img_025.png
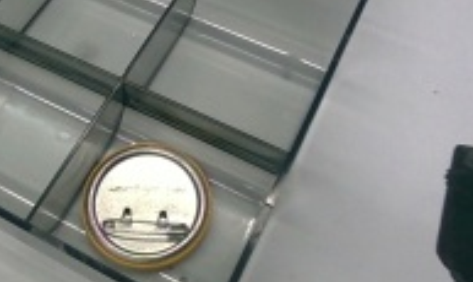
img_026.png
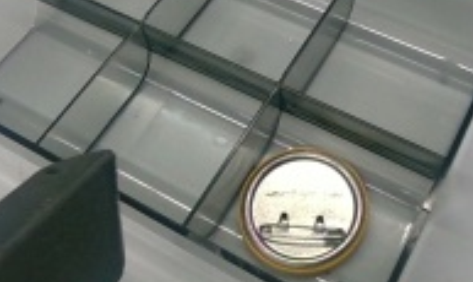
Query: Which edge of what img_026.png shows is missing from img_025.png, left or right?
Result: left
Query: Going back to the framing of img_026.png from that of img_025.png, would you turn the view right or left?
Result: left
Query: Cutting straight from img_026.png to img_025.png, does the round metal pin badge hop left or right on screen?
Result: left
